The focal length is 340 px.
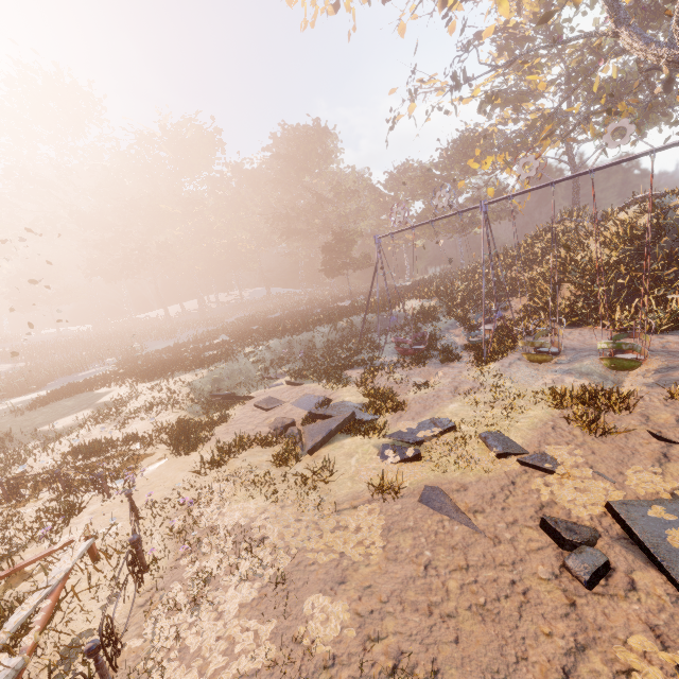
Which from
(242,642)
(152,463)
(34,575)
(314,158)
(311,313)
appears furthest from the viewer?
(314,158)

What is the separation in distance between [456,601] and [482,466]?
3151mm

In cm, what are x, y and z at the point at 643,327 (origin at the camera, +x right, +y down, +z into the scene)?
(1194, -48, 1334)

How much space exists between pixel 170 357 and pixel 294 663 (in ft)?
91.4

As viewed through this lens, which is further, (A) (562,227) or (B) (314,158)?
(B) (314,158)

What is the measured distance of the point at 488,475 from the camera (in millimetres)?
7102

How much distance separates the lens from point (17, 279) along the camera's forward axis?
51.9 m

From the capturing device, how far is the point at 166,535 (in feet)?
23.0

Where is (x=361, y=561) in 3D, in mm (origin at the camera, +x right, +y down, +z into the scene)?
(358, 3654, 5582)

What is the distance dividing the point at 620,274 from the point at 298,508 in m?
17.5

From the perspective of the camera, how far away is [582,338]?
14.1 m

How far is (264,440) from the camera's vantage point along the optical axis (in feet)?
33.6

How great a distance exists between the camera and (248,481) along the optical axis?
8.30 metres

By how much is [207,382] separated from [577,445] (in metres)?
16.0

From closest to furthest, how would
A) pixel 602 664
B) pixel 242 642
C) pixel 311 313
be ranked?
pixel 602 664
pixel 242 642
pixel 311 313

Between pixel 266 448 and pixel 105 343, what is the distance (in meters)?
44.1

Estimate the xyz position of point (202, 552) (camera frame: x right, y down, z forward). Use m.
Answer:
(-2.52, 3.90, 6.22)

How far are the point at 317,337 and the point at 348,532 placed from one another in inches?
703

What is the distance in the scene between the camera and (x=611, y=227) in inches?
723

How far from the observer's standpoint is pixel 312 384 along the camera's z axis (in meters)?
15.9

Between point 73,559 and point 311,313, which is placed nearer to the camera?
point 73,559

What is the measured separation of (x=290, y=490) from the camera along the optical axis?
7.85 metres

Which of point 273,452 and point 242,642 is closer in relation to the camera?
point 242,642
